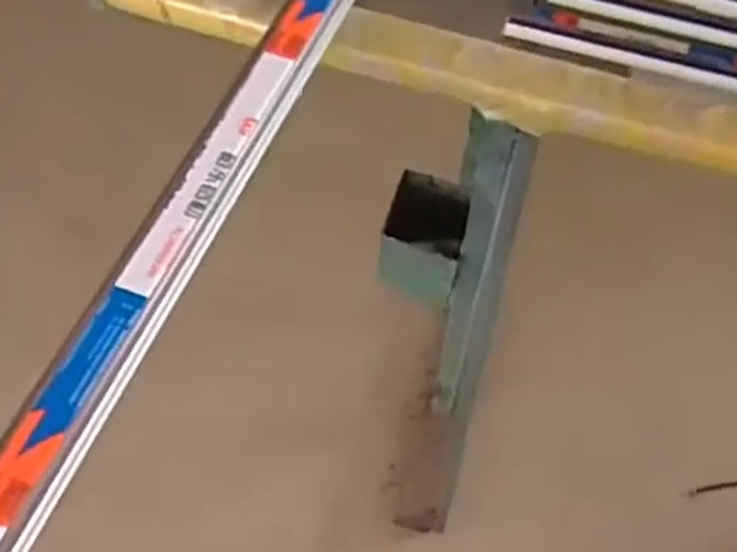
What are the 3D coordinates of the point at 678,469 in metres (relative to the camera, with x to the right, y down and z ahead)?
(0.562, 0.352, 1.463)

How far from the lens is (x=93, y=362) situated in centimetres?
51.0

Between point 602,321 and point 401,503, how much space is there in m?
0.507

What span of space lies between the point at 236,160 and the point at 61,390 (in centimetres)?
20.0

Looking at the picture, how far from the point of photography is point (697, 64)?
5.753ft

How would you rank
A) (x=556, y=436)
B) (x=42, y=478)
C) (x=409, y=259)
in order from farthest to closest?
(x=556, y=436) > (x=409, y=259) > (x=42, y=478)

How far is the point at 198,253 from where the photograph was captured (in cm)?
59.6

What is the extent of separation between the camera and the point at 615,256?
1.486 m

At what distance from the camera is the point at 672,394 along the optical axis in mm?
1475

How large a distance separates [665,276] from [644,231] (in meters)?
0.090

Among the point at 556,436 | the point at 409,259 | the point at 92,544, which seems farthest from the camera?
the point at 556,436

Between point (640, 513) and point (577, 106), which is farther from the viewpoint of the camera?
point (640, 513)

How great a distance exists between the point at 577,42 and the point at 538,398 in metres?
0.831

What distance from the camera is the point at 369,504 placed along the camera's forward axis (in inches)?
53.86

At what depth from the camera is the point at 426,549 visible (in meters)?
1.383

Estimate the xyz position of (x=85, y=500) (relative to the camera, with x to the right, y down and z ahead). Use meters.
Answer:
(-0.404, 0.321, 1.196)

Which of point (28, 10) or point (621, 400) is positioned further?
point (28, 10)

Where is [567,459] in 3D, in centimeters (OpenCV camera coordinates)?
(38.2, 35.3, 155.7)

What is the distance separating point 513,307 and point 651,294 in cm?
25.3

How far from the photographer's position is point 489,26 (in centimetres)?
188.2

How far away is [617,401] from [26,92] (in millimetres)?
1409

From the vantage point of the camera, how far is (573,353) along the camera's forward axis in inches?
60.98
